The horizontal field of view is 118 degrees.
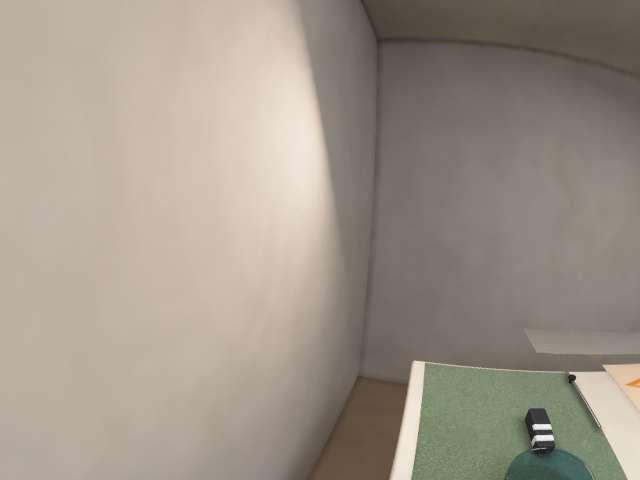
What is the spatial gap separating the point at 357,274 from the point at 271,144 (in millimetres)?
1185

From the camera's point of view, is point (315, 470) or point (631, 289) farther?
point (631, 289)

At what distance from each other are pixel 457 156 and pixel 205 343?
5.883ft

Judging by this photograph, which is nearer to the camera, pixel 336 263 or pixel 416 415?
pixel 416 415

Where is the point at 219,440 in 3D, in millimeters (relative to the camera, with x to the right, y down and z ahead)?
(-220, 438, 556)

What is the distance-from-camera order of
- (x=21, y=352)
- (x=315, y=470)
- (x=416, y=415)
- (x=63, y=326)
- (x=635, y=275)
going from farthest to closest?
(x=635, y=275), (x=315, y=470), (x=416, y=415), (x=63, y=326), (x=21, y=352)

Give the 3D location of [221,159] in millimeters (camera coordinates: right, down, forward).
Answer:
(-174, -143, 519)

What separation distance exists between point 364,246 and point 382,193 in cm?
38.1

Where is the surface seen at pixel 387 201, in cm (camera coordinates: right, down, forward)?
(43.6, -24.9, 196.3)

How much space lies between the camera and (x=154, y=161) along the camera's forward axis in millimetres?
375

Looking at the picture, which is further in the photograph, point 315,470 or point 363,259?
point 363,259

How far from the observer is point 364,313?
83.63 inches

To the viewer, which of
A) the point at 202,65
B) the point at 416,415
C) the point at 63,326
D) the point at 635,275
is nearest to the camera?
the point at 63,326

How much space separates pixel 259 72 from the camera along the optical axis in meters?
0.588

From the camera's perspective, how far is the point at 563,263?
160.5 cm

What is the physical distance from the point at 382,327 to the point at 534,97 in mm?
1890

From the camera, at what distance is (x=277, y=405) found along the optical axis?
0.840 metres

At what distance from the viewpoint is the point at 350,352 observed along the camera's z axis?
1814 mm

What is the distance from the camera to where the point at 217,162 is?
0.509m

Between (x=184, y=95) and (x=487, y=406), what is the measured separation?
1124mm

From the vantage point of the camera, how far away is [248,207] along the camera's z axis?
2.041ft

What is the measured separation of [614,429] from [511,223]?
140.4cm

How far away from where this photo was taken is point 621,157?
52.73 inches
